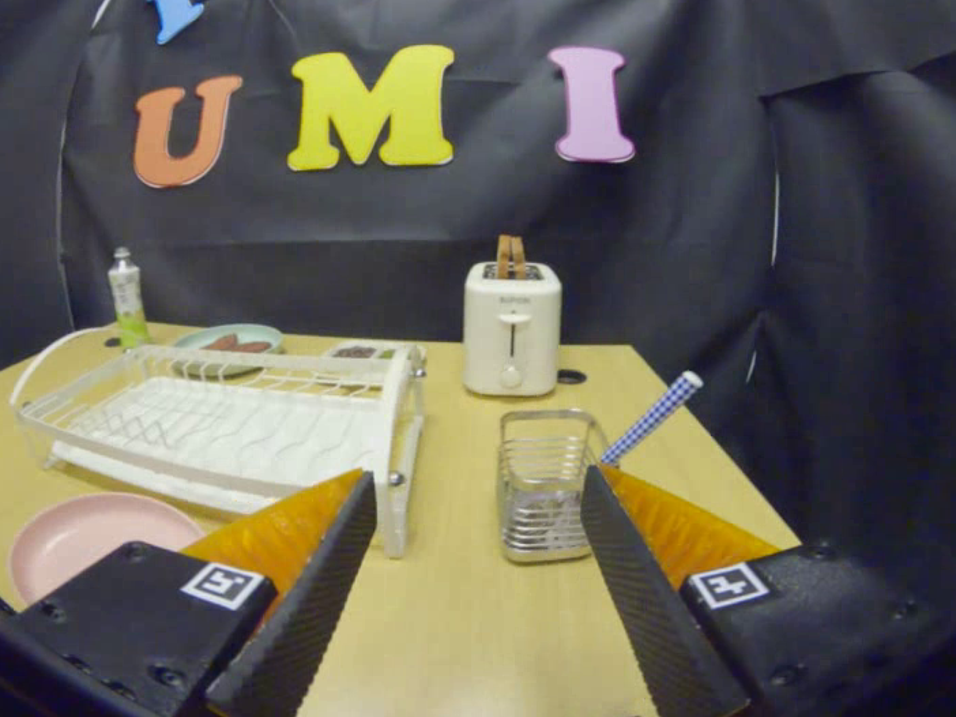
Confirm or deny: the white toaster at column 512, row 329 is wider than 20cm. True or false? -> False.
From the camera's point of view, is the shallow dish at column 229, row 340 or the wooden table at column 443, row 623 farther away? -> shallow dish
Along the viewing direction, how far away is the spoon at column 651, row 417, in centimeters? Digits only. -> 22.3
